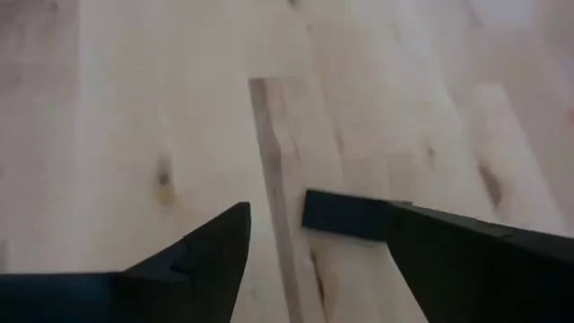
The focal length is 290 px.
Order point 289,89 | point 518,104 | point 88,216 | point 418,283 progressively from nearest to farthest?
point 418,283
point 88,216
point 289,89
point 518,104

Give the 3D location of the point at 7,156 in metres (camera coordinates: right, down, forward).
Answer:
(-0.133, -0.003, 0.136)

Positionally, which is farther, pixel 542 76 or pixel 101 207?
pixel 542 76

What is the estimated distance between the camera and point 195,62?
167mm

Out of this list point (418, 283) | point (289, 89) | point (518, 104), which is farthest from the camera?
point (518, 104)

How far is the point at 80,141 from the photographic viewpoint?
14.4 centimetres

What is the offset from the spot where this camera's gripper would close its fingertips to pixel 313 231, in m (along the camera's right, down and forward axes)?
(0.002, 0.016, 0.040)

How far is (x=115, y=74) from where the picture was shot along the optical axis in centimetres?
15.7

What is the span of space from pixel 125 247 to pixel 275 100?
10.7 centimetres

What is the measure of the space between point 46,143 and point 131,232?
0.062 m

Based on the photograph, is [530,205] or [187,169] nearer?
[187,169]

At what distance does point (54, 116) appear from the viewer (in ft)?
0.477

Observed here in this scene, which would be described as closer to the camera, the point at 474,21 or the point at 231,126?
the point at 231,126

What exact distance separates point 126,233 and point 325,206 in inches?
3.84

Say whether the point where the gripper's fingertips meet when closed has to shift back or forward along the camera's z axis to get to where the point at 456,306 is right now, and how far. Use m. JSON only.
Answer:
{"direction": "back", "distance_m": 0.042}

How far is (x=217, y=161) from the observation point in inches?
5.98

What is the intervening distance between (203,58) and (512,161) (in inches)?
7.95

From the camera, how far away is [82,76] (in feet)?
0.505

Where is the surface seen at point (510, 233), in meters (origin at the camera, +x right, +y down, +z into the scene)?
(0.049, 0.016, 0.064)

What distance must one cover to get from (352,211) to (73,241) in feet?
0.438

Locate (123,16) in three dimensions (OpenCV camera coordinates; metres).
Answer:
(-0.097, -0.086, 0.169)

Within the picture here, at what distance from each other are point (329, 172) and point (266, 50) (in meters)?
0.084

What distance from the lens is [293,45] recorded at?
18.2cm

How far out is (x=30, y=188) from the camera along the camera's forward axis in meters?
0.134

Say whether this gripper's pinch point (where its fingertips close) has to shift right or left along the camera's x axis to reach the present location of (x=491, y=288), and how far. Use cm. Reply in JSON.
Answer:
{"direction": "right", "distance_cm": 3.0}

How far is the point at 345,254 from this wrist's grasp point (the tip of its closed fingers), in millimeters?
52

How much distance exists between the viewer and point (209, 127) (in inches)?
6.16
